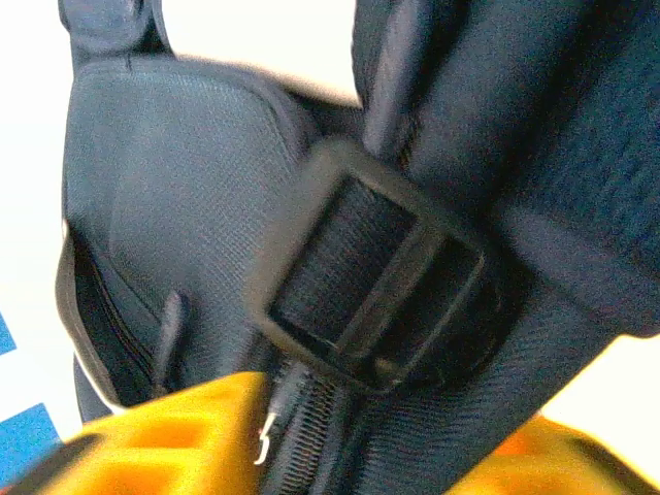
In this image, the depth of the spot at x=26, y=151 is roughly fifty-seven centimetres.
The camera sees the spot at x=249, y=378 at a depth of nine centimetres.
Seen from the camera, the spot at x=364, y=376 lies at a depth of seven centimetres.
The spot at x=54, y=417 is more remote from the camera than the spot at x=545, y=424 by sixty-six centimetres.
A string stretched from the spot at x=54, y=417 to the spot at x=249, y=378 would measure eighty-five centimetres.
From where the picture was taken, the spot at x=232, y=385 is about eight centimetres away.
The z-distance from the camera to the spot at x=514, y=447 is seven centimetres.
